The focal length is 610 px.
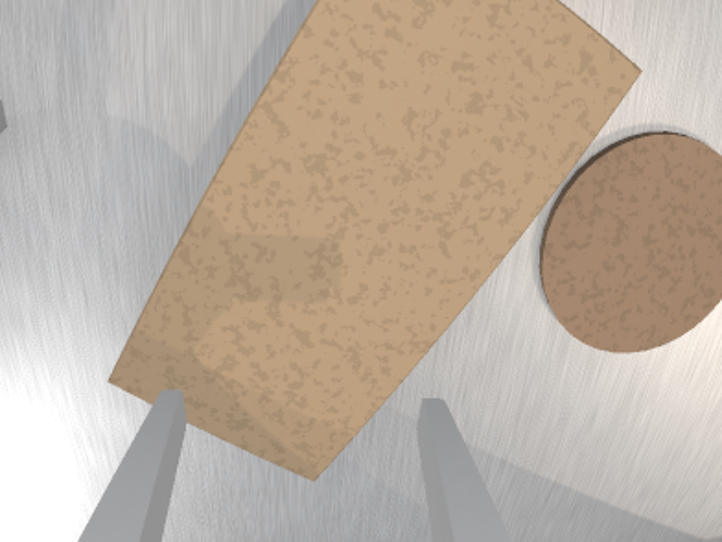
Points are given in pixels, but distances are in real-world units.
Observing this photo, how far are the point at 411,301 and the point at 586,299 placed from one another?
74 mm

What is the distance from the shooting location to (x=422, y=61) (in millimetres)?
146

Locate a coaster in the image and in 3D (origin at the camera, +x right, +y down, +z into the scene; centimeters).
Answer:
(643, 242), at (10.0, -1.0, 19.8)

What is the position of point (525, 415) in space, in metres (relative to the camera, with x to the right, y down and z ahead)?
(0.068, 0.058, 0.236)

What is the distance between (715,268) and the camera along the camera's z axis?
20.4cm

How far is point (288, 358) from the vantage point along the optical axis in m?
0.184

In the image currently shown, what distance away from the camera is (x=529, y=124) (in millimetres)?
153

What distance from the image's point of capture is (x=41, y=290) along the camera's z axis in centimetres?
20.5

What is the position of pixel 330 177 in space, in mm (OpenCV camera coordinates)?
(-8, -25, 159)

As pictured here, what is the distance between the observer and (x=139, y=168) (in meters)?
0.186

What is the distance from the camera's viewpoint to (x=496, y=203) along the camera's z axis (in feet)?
0.535

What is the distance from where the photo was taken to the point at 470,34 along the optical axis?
143 mm

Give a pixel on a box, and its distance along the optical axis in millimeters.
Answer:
(371, 188), 161 millimeters
